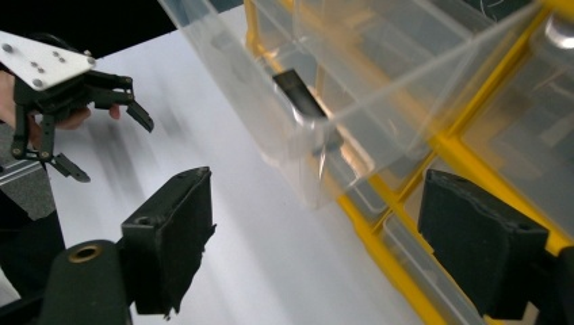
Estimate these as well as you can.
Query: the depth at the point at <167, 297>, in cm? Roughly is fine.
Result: 7 centimeters
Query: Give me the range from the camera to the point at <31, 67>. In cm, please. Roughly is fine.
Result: 27 centimeters
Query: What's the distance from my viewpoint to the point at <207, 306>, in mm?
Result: 325 millimeters
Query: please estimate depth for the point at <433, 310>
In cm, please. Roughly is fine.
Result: 29 centimeters
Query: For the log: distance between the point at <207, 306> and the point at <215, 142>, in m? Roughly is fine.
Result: 0.22 meters
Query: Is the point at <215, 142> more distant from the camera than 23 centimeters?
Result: yes
